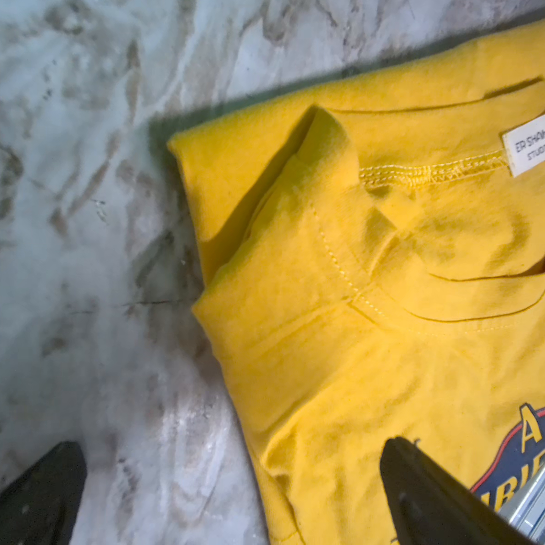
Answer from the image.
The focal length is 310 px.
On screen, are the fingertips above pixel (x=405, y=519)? yes
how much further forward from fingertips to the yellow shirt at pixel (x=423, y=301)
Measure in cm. about 5 cm
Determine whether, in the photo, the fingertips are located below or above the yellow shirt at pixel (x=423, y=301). below
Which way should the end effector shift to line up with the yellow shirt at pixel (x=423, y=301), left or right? right
